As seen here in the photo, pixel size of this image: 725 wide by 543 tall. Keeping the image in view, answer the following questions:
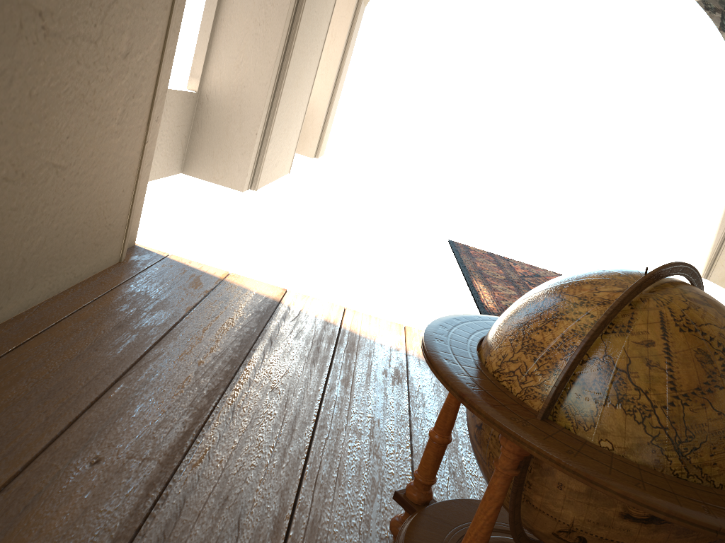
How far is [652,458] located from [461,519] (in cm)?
106

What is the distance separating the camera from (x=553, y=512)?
168 centimetres

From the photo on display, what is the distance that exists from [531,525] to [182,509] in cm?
130

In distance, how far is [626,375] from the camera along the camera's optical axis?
157 cm

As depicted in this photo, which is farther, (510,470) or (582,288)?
(582,288)

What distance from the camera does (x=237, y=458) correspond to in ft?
9.08

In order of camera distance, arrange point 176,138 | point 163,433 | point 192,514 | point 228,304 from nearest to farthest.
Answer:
1. point 192,514
2. point 163,433
3. point 228,304
4. point 176,138

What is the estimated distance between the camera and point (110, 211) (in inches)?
167

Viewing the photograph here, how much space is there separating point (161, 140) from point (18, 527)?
6367 mm

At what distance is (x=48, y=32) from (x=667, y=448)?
3039mm

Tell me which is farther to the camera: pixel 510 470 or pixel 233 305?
pixel 233 305

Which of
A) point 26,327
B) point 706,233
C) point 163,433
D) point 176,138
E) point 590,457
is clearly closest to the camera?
point 590,457

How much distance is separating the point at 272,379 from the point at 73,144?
67.4 inches

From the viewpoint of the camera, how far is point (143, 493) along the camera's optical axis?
2.38m

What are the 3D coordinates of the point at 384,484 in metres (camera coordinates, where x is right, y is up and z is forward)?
(0.10, -0.94, 2.93)

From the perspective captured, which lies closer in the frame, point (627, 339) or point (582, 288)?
point (627, 339)

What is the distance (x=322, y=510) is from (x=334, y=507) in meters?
0.06

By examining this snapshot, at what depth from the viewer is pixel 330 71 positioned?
15.9 m

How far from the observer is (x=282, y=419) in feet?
10.5

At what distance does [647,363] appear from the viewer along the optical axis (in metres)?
1.57

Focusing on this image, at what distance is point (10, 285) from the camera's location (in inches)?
128

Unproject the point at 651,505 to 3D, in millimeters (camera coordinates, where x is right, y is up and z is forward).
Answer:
(626, -479, 1359)

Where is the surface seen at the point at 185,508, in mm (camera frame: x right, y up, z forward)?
(-667, -846, 2369)
